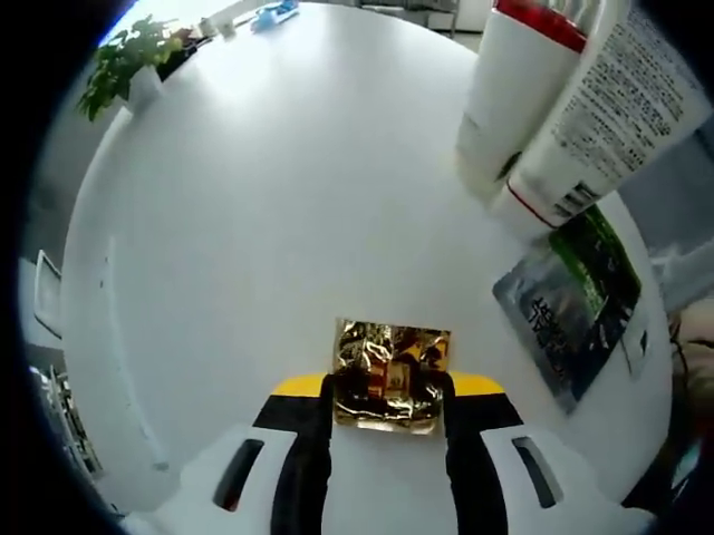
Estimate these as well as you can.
### Distance from camera to the spot at pixel (272, 232) minus distance to the spot at pixel (571, 205): what is it? Use a full sentence.
Along the optical axis, the spot at pixel (272, 232) is offset behind the spot at pixel (571, 205) by 60 mm.

### Depth estimate for the spot at pixel (372, 412), please. Use a full sentence.
From the lens, the spot at pixel (372, 412) is about 117 mm away.

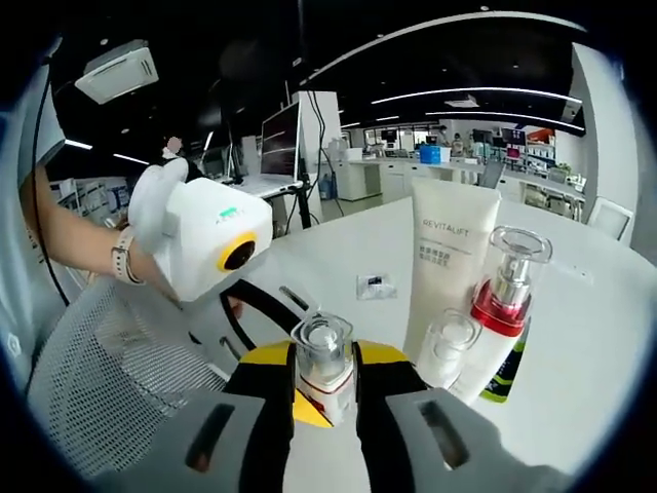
### Depth estimate for the spot at pixel (383, 300), please. Use a full sentence.
From the lens, the spot at pixel (383, 300) is about 302 mm away.

